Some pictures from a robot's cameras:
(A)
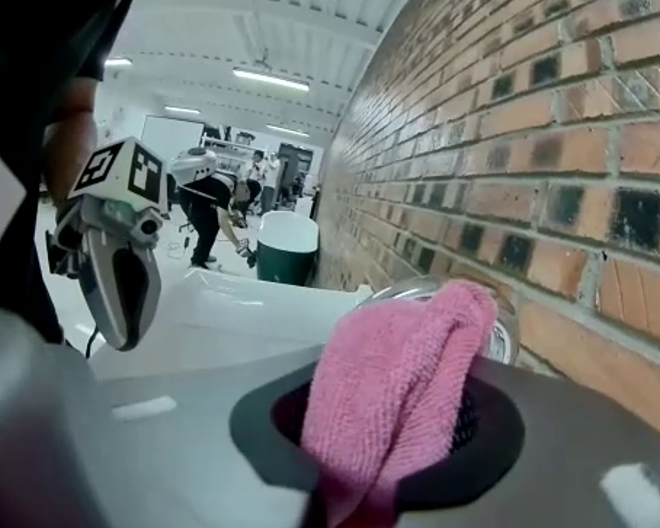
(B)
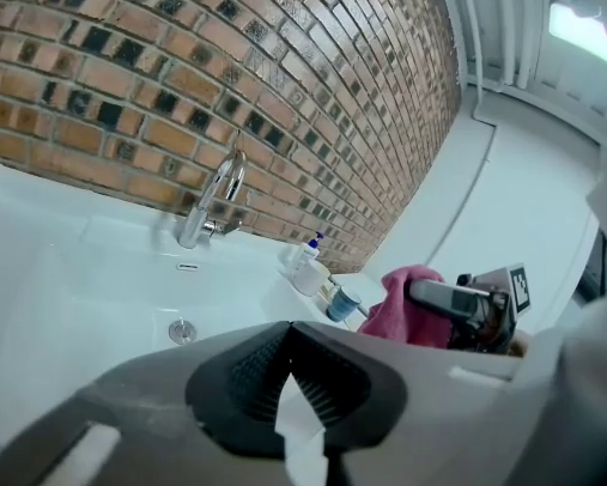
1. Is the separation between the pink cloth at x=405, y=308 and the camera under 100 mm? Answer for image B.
no
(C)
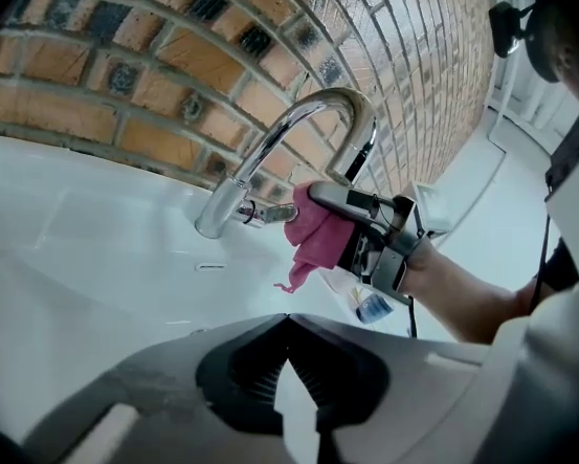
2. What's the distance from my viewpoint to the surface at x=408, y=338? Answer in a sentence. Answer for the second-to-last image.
From where the picture was taken, the surface at x=408, y=338 is about 175 mm away.
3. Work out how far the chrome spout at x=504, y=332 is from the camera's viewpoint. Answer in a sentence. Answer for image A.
From where the picture was taken, the chrome spout at x=504, y=332 is about 120 mm away.
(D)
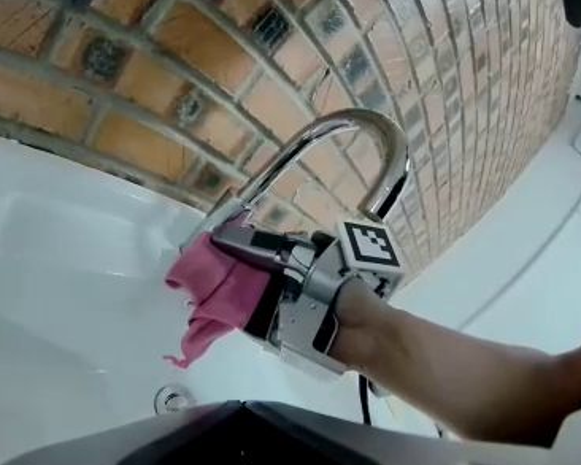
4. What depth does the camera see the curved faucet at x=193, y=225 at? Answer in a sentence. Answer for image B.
The depth of the curved faucet at x=193, y=225 is 360 mm.
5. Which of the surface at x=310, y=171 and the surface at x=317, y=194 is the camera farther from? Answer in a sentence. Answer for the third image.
Comparing the surface at x=317, y=194 and the surface at x=310, y=171, the more distant object is the surface at x=310, y=171.
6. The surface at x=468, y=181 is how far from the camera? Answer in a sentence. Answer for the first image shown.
The camera's distance to the surface at x=468, y=181 comes out to 276 mm.
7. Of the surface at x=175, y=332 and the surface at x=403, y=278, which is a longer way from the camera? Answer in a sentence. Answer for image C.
Seen from the camera, of the surface at x=175, y=332 and the surface at x=403, y=278 the further one is the surface at x=175, y=332.
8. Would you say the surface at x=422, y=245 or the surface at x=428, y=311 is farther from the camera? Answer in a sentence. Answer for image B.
Ranking the surface at x=422, y=245 and the surface at x=428, y=311 by depth, the farther comes out as the surface at x=422, y=245.
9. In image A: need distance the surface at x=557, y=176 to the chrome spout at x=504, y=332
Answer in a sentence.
The 3D distance between the surface at x=557, y=176 and the chrome spout at x=504, y=332 comes to 173 mm.
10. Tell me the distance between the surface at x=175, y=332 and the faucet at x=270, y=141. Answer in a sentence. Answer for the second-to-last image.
The distance separating the surface at x=175, y=332 and the faucet at x=270, y=141 is roughly 329 mm.
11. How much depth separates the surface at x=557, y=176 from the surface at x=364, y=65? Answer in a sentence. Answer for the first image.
Behind the surface at x=557, y=176, at a greater camera distance, sits the surface at x=364, y=65, by 2250 mm.
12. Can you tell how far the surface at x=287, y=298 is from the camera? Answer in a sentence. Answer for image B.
The surface at x=287, y=298 appears at a camera distance of 539 mm.
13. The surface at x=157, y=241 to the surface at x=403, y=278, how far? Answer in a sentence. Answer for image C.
The distance of the surface at x=157, y=241 from the surface at x=403, y=278 is about 322 mm.
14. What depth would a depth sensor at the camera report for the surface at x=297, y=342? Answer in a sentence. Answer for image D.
Looking through the camera, the surface at x=297, y=342 is about 183 mm away.
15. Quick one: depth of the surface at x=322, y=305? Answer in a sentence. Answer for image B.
From the lens, the surface at x=322, y=305 is about 552 mm away.
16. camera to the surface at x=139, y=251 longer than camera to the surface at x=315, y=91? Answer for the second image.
no
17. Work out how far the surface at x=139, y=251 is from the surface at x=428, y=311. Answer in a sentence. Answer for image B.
The surface at x=139, y=251 and the surface at x=428, y=311 sit about 482 mm from each other.
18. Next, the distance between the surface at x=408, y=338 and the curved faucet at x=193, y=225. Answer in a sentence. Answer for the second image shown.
Going straight from the surface at x=408, y=338 to the curved faucet at x=193, y=225 covers 430 mm.
